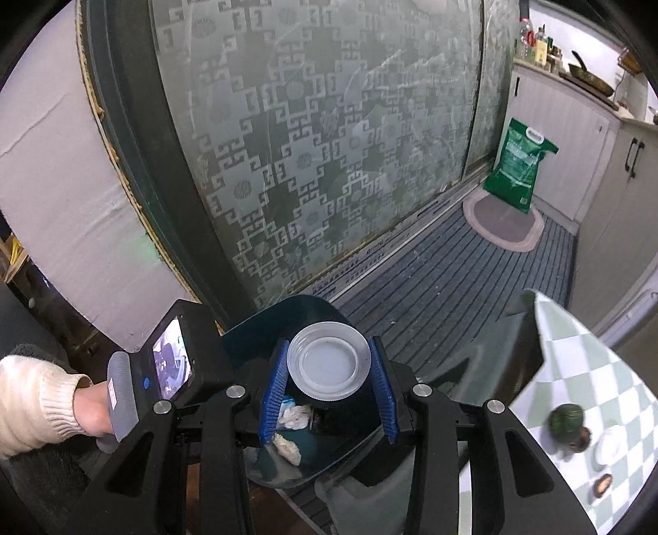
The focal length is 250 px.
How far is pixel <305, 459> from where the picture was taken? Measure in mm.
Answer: 428 mm.
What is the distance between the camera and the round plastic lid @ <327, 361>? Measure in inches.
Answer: Estimated at 4.6 in.
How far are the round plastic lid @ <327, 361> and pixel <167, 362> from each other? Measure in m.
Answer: About 0.118 m apart.
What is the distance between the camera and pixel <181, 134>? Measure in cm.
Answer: About 21.8 cm from the camera.
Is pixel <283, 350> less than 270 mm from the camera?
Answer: Yes
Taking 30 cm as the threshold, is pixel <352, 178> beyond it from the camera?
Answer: Yes
